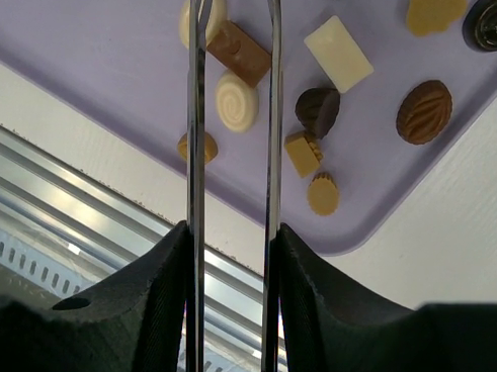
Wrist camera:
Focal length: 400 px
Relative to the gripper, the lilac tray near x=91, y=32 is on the left.
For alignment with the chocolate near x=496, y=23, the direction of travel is right.
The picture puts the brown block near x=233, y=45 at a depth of 8.8 inches.
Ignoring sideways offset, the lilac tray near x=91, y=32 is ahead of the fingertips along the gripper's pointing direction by 6.0 inches.
